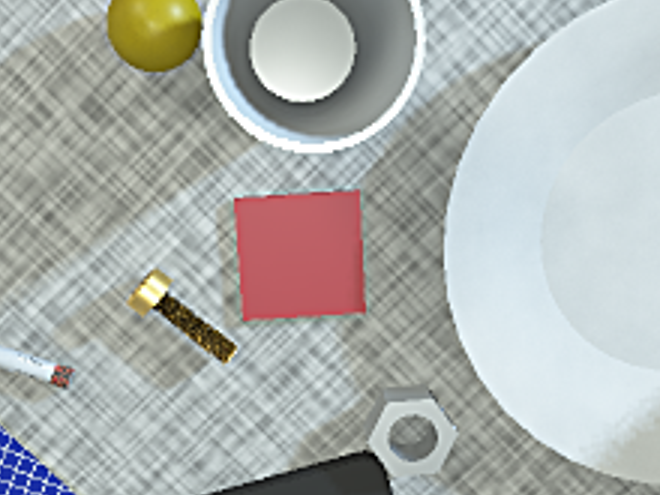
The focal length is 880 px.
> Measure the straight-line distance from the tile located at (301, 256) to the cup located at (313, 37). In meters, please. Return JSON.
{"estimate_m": 0.105}
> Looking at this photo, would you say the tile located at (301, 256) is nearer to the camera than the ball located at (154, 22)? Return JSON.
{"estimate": false}
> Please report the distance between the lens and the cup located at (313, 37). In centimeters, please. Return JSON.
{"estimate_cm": 41.0}
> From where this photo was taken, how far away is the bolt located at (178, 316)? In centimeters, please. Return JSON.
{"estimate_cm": 42.0}
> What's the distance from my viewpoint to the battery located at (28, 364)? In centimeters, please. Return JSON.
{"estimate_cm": 42.6}
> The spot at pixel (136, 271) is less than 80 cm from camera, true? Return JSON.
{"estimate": true}
